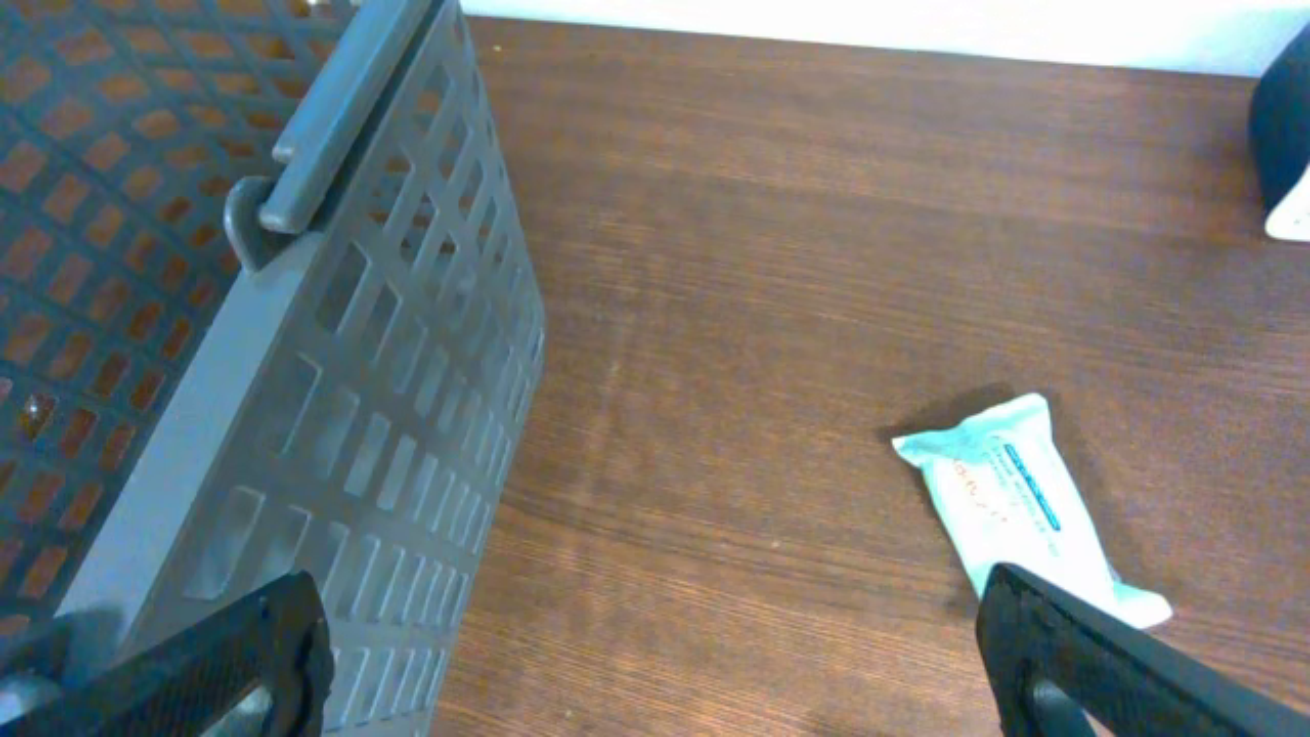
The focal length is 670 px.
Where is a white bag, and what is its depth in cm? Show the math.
Location: (1003, 490)
Endpoints: (966, 568), (1080, 499)
Apparent size = √((1080 − 966)² + (568 − 499)²) = 133 px
Actual size ≈ 6.6 cm
Depth = focal length × actual size / apparent size = 670 × 6.6 / 133 = 33.2 cm
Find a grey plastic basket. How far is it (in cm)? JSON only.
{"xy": [334, 416], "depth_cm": 19.6}
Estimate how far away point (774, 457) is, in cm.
39.7
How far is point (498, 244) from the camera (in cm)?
31.0
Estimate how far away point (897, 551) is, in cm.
36.6
